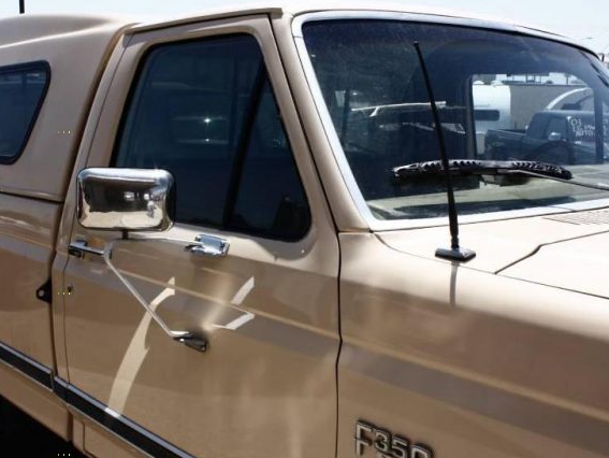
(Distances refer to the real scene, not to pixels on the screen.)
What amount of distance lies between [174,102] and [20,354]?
136cm

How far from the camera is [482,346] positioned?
1.59m

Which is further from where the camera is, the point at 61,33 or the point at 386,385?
the point at 61,33

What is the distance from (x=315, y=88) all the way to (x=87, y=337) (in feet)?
4.20

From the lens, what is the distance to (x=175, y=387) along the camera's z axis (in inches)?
91.2

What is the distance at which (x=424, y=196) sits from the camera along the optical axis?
2.11 meters

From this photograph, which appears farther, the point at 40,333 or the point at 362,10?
the point at 40,333

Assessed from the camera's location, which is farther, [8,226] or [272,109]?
[8,226]

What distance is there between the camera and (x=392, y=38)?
2400 mm

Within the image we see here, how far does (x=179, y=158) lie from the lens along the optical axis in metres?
2.57

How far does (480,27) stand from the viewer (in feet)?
9.00

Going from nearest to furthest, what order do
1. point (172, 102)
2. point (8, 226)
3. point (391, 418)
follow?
1. point (391, 418)
2. point (172, 102)
3. point (8, 226)

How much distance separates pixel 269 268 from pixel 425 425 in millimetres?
609

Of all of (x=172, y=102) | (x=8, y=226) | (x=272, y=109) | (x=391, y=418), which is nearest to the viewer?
(x=391, y=418)

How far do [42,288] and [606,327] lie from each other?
2202mm

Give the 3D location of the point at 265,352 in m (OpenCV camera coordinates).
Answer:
(-0.10, 0.32, 2.02)

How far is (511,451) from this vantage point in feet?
5.03

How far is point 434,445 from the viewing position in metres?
1.65

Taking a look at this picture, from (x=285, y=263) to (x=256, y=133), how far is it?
46cm

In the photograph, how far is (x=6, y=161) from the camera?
11.2 ft

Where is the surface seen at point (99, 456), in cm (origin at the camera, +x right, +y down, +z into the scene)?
(-76, 84, 281)

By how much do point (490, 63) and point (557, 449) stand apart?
5.24 feet

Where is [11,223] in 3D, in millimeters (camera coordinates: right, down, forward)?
(-1252, -25, 3249)
